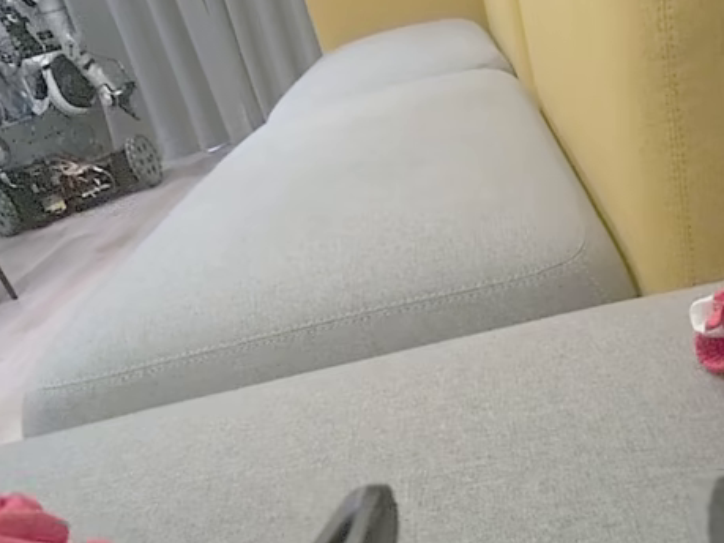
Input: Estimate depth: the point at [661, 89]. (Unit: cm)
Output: 56.5 cm
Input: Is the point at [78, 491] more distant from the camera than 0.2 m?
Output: yes
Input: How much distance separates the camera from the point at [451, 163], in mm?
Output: 932 mm
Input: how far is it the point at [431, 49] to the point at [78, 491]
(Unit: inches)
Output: 74.2 in
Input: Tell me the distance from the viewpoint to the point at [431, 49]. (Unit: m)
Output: 2.157 m
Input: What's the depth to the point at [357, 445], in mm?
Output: 376 mm
